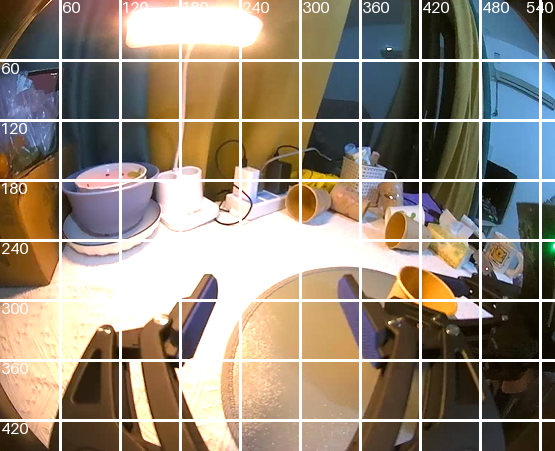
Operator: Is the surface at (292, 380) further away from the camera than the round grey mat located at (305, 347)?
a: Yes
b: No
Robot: b
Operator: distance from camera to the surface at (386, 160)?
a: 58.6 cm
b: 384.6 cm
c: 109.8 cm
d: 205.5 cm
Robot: c
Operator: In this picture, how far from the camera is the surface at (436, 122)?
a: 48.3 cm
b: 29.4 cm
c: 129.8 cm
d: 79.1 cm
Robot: d
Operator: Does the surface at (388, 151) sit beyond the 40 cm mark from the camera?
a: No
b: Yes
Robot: b
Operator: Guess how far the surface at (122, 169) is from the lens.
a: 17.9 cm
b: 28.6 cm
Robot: b
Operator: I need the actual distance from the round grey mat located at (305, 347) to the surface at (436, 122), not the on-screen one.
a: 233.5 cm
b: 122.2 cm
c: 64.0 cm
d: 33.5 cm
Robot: b
